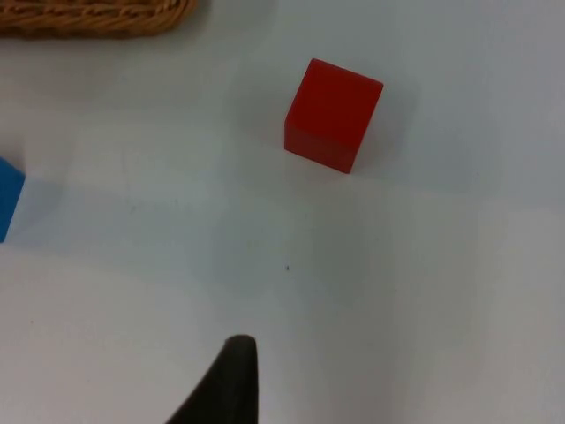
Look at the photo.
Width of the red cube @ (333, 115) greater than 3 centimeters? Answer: Yes.
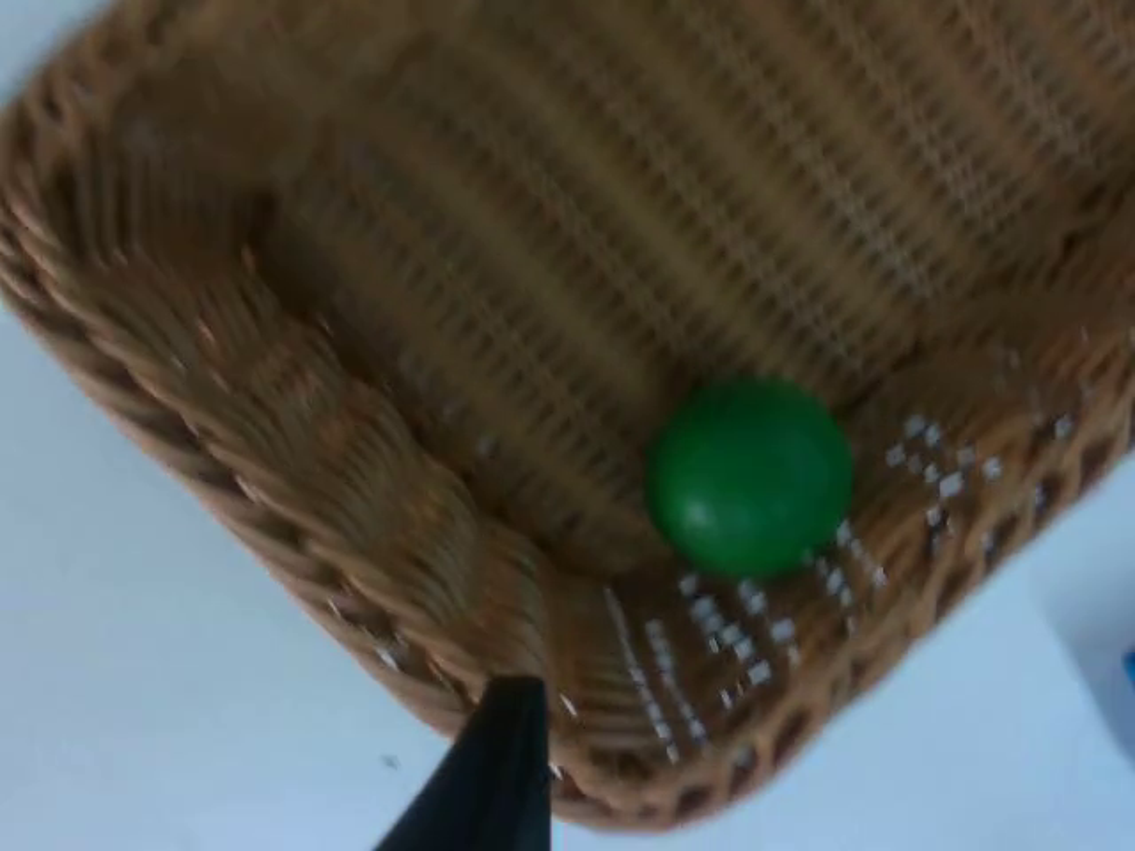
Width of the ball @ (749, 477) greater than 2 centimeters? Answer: Yes.
